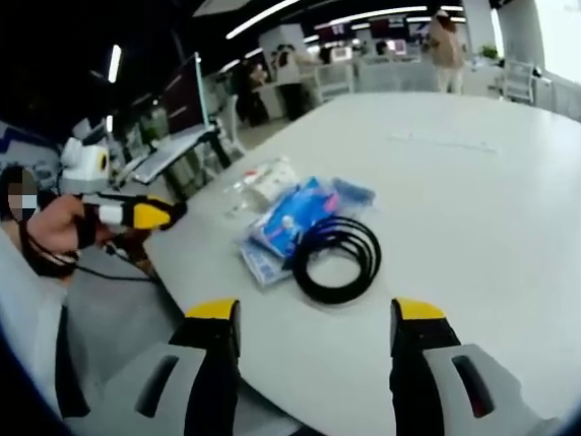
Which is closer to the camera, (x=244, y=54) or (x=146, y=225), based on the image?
(x=146, y=225)

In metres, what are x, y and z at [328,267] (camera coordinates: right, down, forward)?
(0.048, 0.064, 0.269)

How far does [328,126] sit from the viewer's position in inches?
26.69

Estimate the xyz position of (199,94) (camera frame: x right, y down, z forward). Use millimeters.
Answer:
(-268, -346, 501)

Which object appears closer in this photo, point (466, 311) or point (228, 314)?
point (228, 314)

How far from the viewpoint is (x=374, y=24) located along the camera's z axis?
2.116 metres

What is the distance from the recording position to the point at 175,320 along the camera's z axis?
29.5 cm

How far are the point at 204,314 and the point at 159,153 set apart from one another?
733 millimetres

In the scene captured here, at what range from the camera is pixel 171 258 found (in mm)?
402

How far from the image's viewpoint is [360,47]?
2.520 meters

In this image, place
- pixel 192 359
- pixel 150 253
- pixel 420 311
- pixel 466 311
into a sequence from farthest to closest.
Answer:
pixel 150 253 > pixel 466 311 > pixel 420 311 > pixel 192 359

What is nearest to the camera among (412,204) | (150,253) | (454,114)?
(412,204)

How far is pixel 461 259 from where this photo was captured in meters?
0.198

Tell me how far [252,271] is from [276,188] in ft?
0.543

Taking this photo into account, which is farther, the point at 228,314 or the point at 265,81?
the point at 265,81

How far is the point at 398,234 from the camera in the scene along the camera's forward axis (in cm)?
26.7

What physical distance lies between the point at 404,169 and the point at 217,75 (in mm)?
4765

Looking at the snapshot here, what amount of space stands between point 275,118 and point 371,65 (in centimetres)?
325.8

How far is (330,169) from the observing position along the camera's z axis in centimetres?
45.5

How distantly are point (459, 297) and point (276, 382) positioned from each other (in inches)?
8.43

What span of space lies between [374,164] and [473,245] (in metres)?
0.269

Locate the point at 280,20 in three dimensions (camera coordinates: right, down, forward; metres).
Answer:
(-0.288, -3.648, 2.751)

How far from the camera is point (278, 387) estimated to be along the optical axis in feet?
0.560
